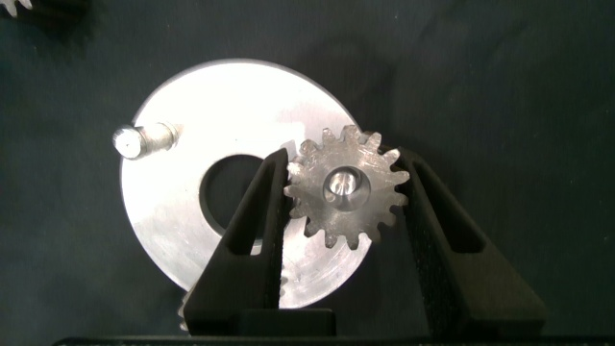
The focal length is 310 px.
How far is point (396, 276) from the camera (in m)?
0.172
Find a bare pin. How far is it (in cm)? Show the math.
Position in the image: (144, 141)
Edge pixels: (114, 146), (178, 136)
Apparent size = sqrt((178 - 114)^2 + (146 - 136)^2) = 65 px
Real size ≈ 3.0 cm
Depth = focal length * real size / apparent size = 310 * 3.0 / 65 = 14.3 cm
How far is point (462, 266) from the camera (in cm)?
7.2
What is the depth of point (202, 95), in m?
0.149
